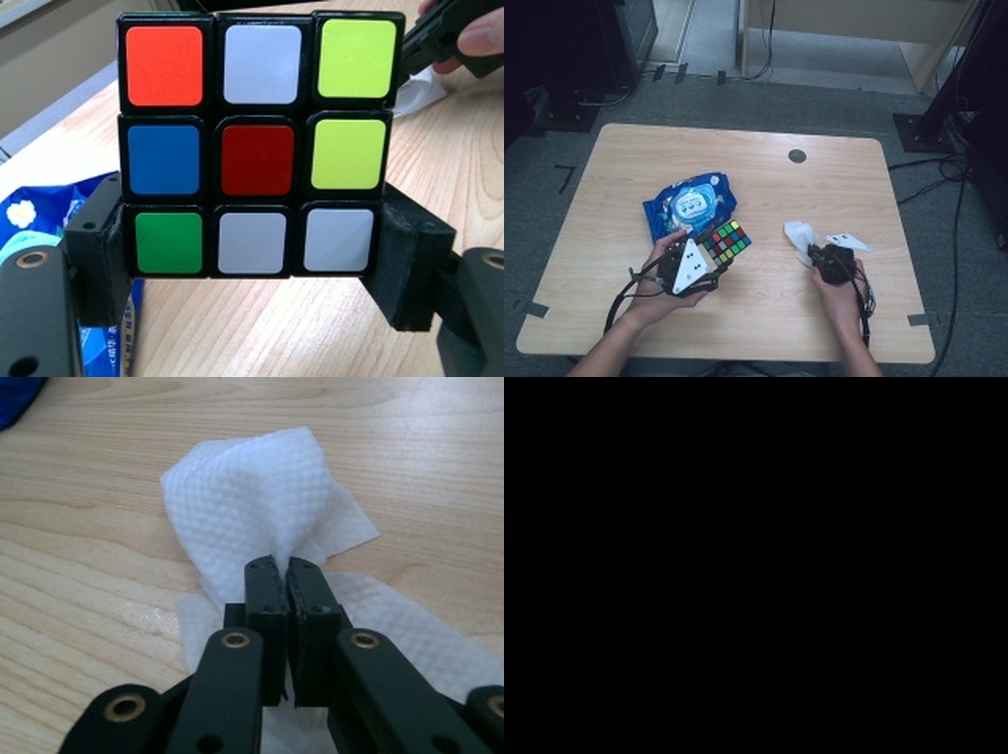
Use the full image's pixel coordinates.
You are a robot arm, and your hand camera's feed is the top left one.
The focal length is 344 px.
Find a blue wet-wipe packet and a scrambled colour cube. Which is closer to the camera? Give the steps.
Blue wet-wipe packet: pixel (19, 237), depth ≈ 24.7 cm
Scrambled colour cube: pixel (253, 142), depth ≈ 7.8 cm
Comparison: 7.8 < 24.7
Closer: scrambled colour cube
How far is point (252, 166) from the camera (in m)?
0.080
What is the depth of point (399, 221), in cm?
7.5
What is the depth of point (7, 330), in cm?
5.3
